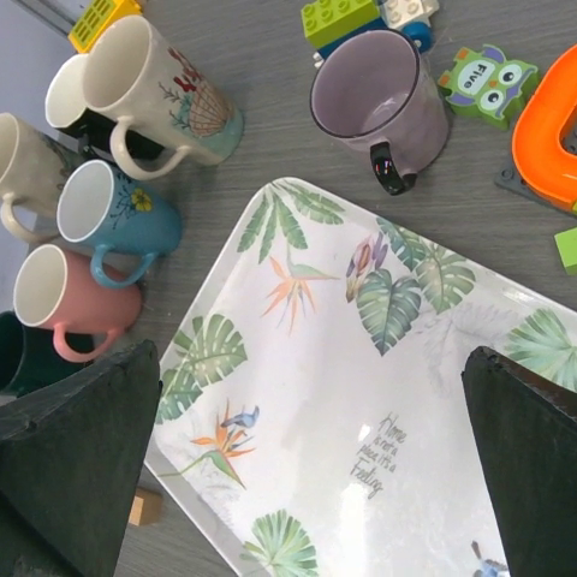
Question: With sorted(objs, key=lambda o: -o.x), would the dark green mug at (21, 366) appear before or after a detection at the image's centre column?
A) after B) before
Answer: A) after

Question: If a scanner bar swept this photo starting at its right side, which would it pass over sooner, the dark green mug at (21, 366) or the purple mug at (374, 99)?
A) the dark green mug B) the purple mug
Answer: B) the purple mug

